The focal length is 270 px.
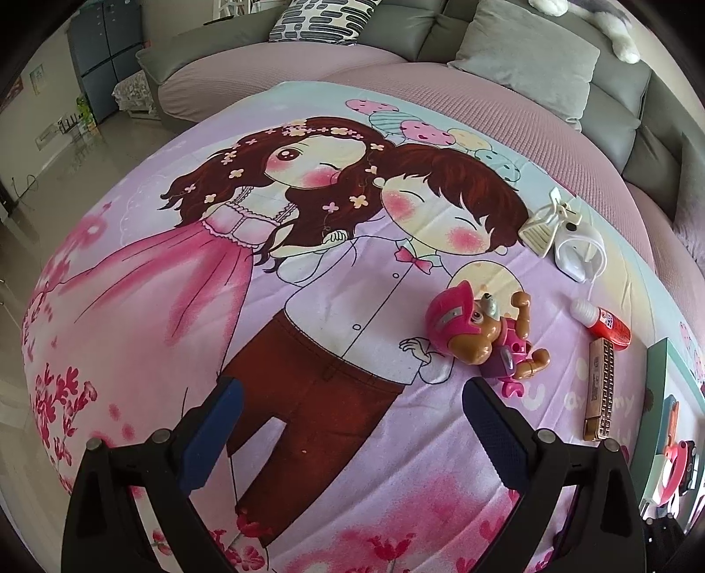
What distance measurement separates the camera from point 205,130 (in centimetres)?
23.9

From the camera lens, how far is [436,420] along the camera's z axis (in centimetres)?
12.9

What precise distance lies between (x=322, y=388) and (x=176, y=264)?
130 mm

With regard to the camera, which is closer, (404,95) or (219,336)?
(219,336)

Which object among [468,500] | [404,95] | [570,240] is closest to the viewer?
[468,500]

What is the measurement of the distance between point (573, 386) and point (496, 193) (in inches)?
6.98

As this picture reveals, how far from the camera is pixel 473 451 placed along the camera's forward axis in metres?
0.121

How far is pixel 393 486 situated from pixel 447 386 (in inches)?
2.40

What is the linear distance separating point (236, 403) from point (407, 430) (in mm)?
84

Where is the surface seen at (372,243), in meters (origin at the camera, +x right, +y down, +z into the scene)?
(0.014, -0.040, 0.177)

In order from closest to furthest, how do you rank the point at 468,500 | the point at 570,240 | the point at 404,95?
1. the point at 468,500
2. the point at 570,240
3. the point at 404,95

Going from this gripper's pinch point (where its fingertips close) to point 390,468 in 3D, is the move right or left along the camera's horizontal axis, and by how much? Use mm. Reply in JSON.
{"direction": "right", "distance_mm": 20}

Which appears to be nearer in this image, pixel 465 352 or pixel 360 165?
pixel 465 352

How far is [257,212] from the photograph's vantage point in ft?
0.596

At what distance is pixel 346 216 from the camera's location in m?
0.184

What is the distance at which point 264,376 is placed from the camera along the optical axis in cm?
13.2

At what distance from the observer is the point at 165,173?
0.203 metres

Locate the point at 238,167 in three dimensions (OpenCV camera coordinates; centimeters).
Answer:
(-10.0, -12.0, 20.2)

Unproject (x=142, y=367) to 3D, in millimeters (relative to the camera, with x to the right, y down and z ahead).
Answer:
(-126, 39, 124)

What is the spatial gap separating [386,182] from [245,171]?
0.393ft

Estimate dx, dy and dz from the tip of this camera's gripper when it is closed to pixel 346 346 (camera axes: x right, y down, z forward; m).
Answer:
(-0.002, -0.012, 0.014)

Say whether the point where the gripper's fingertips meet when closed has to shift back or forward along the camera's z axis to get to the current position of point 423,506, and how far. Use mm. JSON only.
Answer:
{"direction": "back", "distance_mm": 24}

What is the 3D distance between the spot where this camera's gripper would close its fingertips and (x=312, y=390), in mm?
22

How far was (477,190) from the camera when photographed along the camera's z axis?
0.680ft

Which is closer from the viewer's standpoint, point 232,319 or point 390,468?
point 390,468

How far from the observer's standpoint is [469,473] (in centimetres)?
11.5

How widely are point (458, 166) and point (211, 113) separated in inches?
29.15
